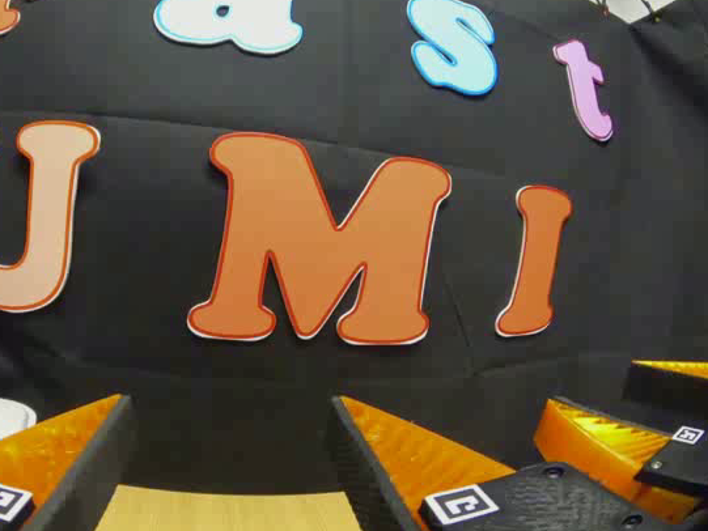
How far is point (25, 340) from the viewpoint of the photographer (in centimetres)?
47.0

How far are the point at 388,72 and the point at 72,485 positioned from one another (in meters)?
0.721

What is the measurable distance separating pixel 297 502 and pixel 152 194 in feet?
2.283

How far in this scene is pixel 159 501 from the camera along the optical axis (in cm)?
60.7

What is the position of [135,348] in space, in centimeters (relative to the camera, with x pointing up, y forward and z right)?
(-14.4, 52.6, -29.8)

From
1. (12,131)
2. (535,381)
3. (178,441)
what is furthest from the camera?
(535,381)

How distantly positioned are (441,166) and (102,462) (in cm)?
65.4

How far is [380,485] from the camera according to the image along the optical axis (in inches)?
3.83

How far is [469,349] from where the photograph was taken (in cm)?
71.8

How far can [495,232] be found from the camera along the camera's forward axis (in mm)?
701

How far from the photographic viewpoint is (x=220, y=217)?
544 mm

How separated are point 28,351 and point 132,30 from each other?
61.6cm

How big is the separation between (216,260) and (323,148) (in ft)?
0.797

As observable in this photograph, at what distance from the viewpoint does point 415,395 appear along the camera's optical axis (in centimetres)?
70.0

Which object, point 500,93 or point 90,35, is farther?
point 500,93

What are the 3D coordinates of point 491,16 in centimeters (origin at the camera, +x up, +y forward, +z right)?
(56.9, 72.2, 34.3)

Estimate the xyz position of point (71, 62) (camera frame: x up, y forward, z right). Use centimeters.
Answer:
(36.1, 47.0, -42.8)

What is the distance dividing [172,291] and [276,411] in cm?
27.3

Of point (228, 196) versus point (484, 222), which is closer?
point (228, 196)

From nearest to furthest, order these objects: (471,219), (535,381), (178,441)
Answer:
(178,441), (471,219), (535,381)

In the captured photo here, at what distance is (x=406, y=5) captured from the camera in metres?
0.657

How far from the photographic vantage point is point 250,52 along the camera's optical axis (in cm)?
56.8

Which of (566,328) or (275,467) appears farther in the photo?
(566,328)
